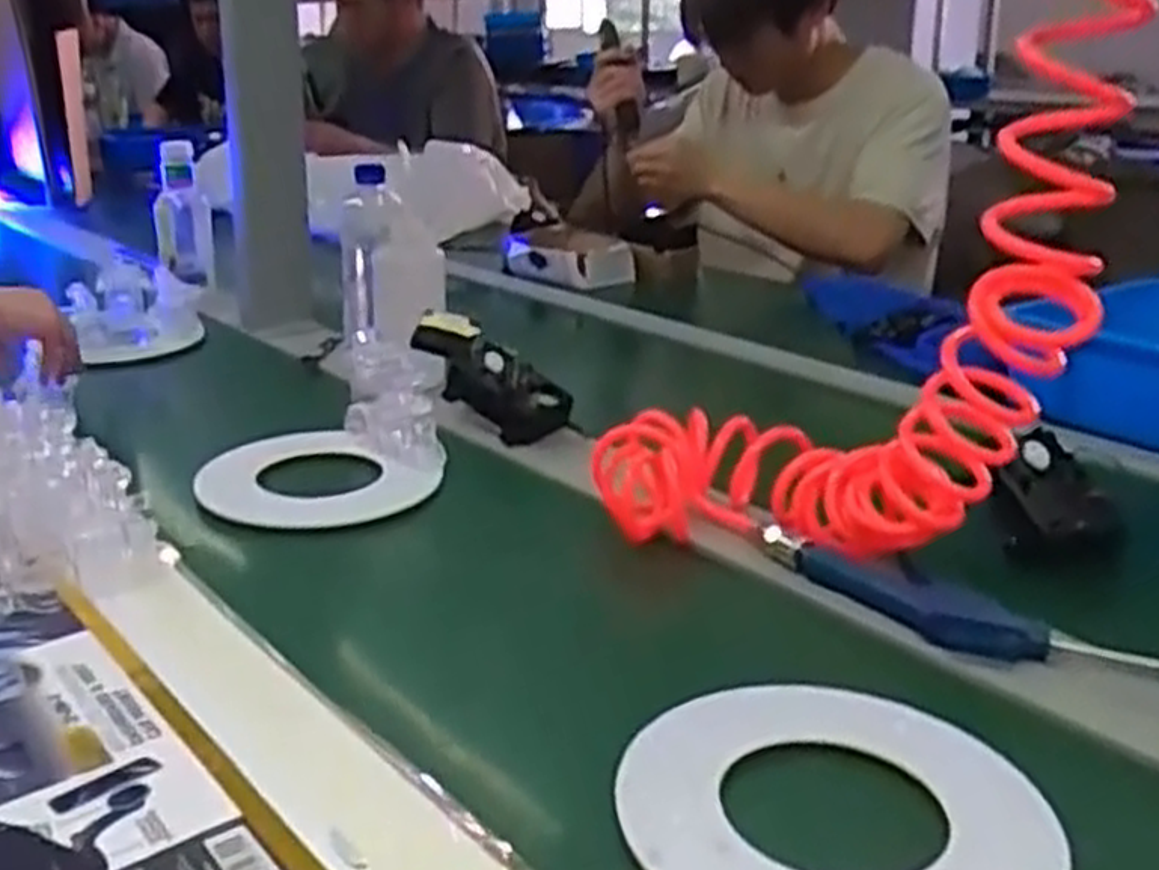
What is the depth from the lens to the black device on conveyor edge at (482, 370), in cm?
102.6
